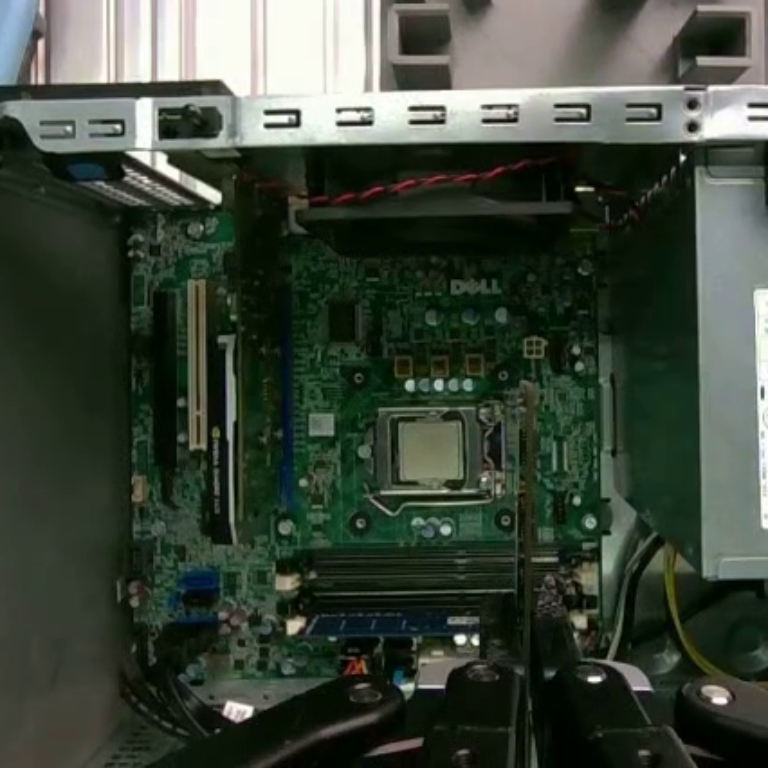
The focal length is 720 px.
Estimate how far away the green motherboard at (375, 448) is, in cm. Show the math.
Real size: about 24.1 cm
Endpoints: (134, 448), (599, 448)
Apparent size = 599 - 134 = 465 px
Depth = focal length * real size / apparent size = 720 * 24.1 / 465 = 37.3 cm
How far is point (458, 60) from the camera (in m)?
0.384
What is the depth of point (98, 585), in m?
0.336
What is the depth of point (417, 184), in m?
0.223
